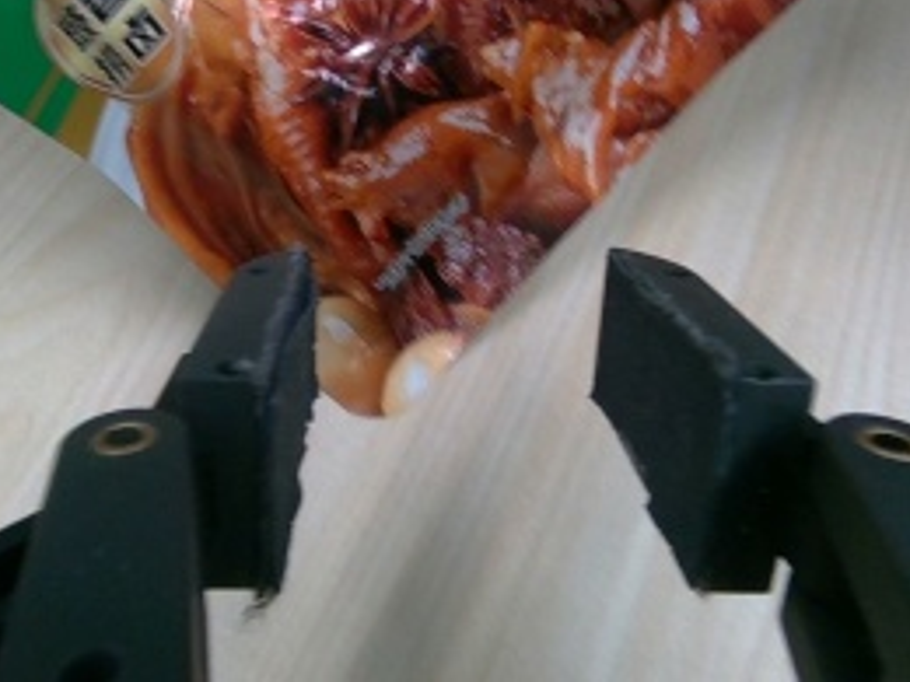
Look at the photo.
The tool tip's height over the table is 5 centimeters.
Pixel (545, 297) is 0 centimeters above the table.
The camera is 15 centimeters above the table.
